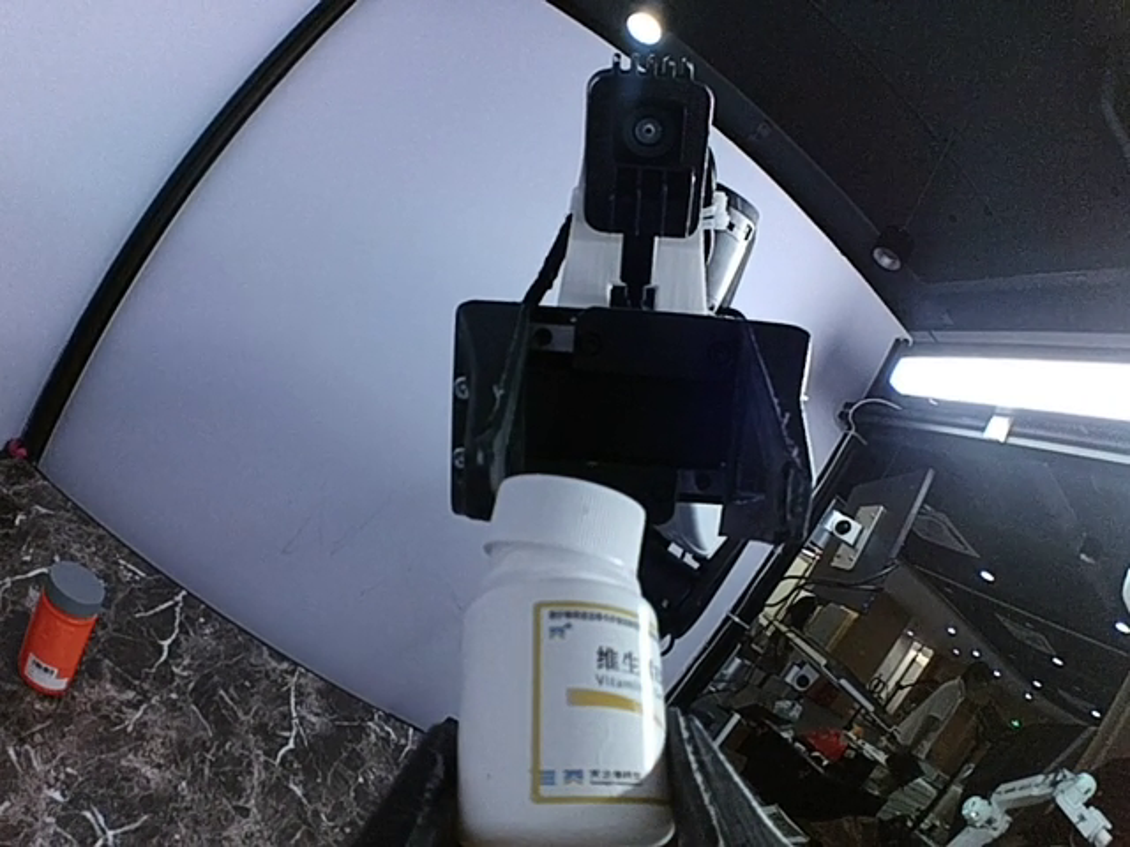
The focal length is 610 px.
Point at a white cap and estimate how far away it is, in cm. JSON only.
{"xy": [567, 512], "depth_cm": 9.7}
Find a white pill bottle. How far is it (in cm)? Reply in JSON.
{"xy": [562, 727], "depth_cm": 7.4}
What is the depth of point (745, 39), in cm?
236.7
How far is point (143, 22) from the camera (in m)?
0.403
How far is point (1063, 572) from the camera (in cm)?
337.3
